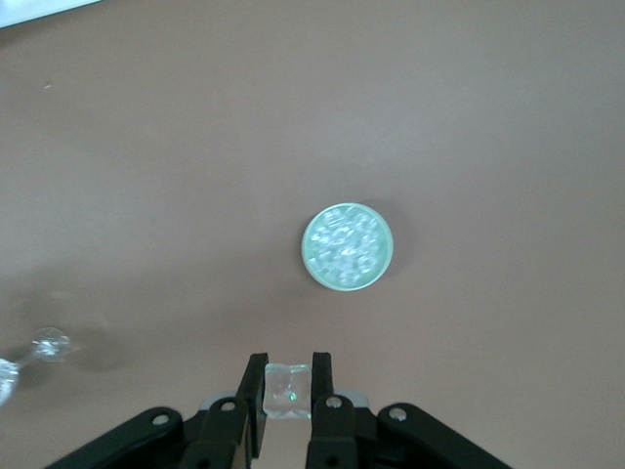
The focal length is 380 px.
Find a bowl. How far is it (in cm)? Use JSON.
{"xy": [348, 247], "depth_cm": 58.5}
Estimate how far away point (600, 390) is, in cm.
63.5
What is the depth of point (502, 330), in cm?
63.0
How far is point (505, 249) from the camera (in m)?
0.611
